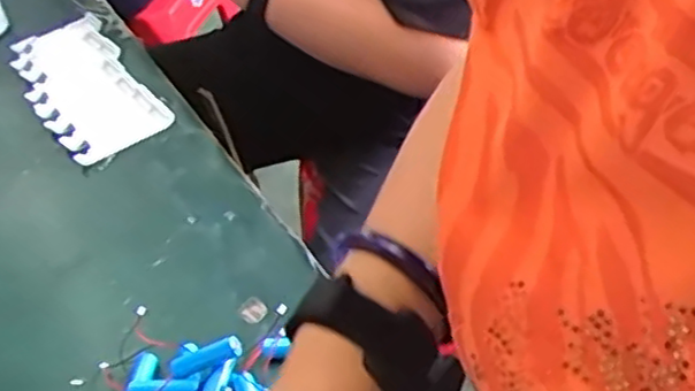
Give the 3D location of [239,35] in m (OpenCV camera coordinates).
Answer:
(-0.156, -0.233, 1.116)

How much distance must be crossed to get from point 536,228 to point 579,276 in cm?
2.0

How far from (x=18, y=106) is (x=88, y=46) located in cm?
11.6

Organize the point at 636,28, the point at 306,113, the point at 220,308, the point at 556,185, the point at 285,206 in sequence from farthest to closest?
1. the point at 285,206
2. the point at 306,113
3. the point at 220,308
4. the point at 556,185
5. the point at 636,28

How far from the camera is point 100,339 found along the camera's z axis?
0.573m

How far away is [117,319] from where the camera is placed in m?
0.585

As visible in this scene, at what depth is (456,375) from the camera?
1.209 ft

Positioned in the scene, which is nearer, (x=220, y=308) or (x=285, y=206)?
(x=220, y=308)

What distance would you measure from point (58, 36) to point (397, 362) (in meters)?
0.706

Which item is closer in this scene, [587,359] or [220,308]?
[587,359]

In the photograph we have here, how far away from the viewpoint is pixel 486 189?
0.742 ft

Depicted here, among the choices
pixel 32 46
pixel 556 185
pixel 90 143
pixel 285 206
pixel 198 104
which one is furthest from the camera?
pixel 285 206

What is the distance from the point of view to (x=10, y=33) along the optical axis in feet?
3.117

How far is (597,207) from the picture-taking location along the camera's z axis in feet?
0.638

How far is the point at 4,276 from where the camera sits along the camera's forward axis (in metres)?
0.633

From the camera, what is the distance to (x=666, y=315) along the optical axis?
0.568 feet

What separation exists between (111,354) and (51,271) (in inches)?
4.85

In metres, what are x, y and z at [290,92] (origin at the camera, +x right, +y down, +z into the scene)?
(-0.085, -0.154, 1.152)

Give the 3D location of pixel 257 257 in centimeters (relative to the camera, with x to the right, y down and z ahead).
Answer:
(-7.2, 4.9, 61.5)

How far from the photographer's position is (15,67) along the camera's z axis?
841 millimetres

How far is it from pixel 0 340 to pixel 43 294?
0.168 ft

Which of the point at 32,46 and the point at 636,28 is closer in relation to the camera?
the point at 636,28

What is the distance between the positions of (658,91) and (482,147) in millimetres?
68
